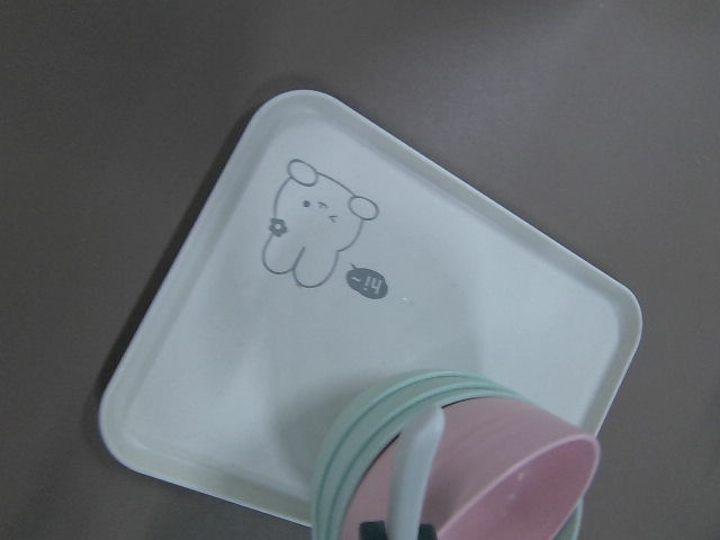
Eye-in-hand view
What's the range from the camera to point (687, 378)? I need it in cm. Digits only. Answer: 42
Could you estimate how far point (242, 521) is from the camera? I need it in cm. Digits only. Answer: 30
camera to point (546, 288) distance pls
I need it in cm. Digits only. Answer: 36
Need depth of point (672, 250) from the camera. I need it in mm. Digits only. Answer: 401
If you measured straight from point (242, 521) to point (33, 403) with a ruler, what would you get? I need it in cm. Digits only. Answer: 13
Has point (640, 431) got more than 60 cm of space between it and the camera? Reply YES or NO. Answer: NO
